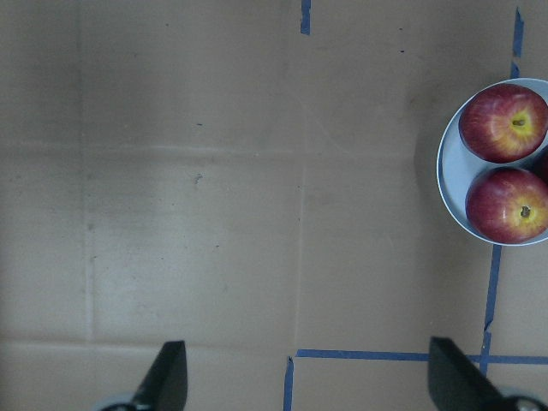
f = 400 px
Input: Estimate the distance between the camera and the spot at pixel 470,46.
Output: approx. 438 mm
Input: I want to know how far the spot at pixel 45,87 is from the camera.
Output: approx. 445 mm
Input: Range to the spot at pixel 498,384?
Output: approx. 486 mm
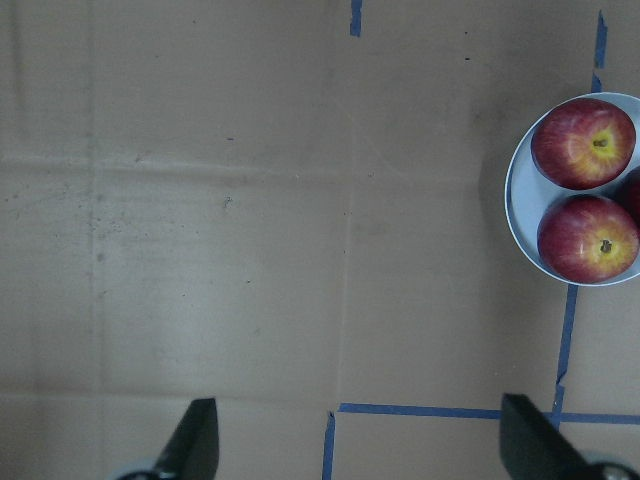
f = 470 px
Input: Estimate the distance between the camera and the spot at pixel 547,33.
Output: approx. 440 mm
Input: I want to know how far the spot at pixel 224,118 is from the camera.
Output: approx. 447 mm
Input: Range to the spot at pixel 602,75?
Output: approx. 444 mm
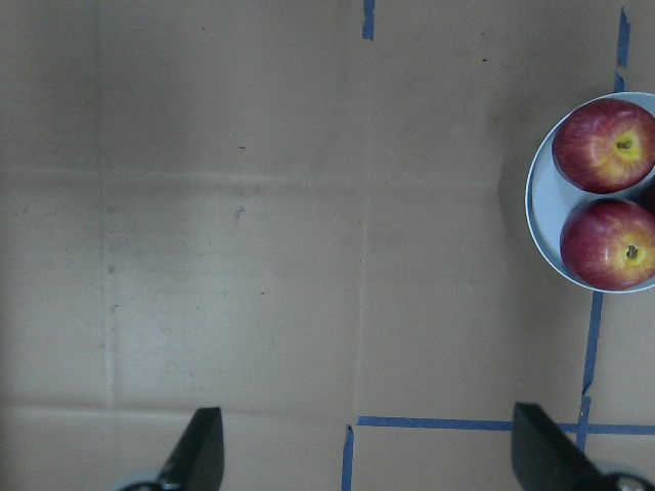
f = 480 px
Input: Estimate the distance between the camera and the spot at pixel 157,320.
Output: approx. 470 mm
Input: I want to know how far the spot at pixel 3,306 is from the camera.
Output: approx. 470 mm
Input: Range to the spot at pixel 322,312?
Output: approx. 468 mm
